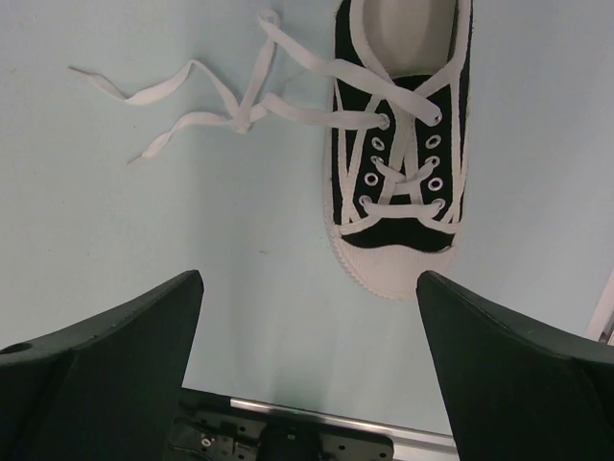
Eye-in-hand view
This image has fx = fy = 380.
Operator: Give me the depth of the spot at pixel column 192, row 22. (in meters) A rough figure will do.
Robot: 0.26 meters
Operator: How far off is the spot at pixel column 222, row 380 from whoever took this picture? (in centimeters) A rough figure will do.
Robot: 37 centimeters
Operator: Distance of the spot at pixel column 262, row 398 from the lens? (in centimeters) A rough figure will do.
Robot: 37 centimeters
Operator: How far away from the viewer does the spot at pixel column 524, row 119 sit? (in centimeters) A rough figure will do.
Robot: 25 centimeters
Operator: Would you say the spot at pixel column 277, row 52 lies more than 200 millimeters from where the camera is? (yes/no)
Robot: yes
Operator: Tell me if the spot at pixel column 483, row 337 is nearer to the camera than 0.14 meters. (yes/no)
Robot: yes
